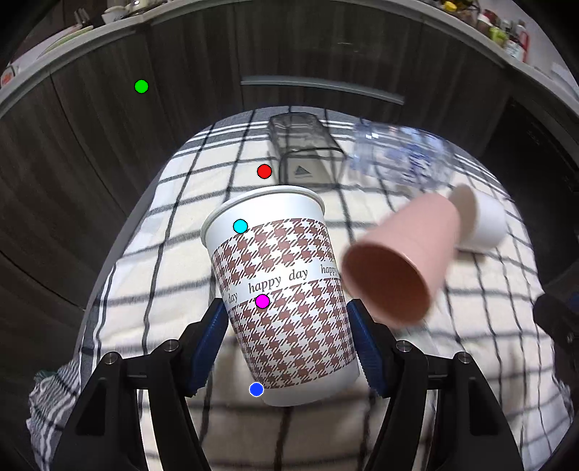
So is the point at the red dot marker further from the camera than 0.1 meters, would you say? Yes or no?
Yes.
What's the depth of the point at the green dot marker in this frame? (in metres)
0.54
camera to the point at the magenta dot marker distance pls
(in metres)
0.09
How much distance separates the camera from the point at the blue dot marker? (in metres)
0.13
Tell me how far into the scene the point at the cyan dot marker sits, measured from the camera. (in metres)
0.09
